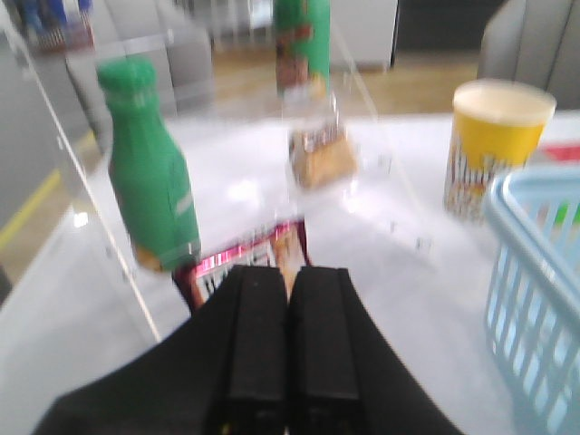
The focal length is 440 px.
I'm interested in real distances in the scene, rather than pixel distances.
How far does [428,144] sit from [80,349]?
0.660 m

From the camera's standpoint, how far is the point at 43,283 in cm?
56.8

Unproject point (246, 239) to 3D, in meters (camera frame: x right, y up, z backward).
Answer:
(-0.043, -0.042, -0.436)

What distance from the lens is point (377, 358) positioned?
0.266 ft

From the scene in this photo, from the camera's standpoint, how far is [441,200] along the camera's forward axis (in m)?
0.692

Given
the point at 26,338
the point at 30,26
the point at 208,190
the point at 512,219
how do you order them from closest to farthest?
the point at 512,219 < the point at 30,26 < the point at 26,338 < the point at 208,190

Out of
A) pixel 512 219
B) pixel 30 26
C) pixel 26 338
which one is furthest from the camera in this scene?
pixel 26 338

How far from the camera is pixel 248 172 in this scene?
0.767m

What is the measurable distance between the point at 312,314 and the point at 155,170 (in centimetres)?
30.3

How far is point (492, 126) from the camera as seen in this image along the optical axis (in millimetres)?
539

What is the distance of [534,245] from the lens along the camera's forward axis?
0.330 m

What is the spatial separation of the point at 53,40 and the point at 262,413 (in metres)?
0.447

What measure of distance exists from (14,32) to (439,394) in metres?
0.522

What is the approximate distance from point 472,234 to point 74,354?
1.707 ft

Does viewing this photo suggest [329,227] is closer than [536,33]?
Yes

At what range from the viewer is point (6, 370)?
0.465 meters

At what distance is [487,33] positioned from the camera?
1534 mm

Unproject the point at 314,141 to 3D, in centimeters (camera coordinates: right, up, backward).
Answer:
(2.7, 6.2, -49.8)

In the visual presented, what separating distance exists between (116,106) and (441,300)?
41.2 cm

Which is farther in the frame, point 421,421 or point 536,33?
point 536,33

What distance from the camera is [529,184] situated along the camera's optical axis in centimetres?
41.1

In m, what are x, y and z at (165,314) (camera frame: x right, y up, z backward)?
(-0.147, -0.137, -0.522)
